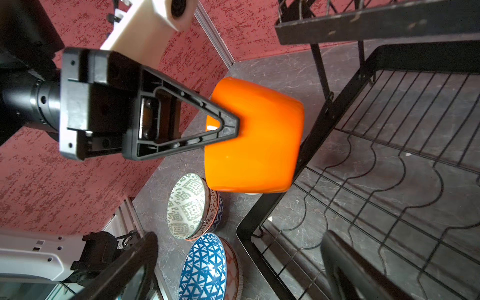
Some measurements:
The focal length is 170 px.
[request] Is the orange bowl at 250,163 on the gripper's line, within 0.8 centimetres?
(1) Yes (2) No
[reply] (2) No
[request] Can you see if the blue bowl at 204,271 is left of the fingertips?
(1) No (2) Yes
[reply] (2) Yes
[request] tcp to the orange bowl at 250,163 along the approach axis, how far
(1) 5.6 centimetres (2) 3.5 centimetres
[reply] (1) 5.6 centimetres
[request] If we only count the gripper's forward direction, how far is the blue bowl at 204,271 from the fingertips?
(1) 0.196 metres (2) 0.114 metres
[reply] (2) 0.114 metres
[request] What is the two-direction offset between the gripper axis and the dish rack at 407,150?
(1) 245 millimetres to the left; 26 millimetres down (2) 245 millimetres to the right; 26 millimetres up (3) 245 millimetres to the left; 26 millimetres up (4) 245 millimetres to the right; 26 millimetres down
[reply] (4) 245 millimetres to the right; 26 millimetres down
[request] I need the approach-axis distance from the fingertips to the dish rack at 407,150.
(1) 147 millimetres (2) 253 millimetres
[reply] (1) 147 millimetres
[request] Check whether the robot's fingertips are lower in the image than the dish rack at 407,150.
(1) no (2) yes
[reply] (2) yes
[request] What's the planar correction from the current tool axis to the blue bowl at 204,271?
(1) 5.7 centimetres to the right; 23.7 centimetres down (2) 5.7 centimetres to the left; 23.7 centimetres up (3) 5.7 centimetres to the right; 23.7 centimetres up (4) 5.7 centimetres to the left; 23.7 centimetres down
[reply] (4) 5.7 centimetres to the left; 23.7 centimetres down
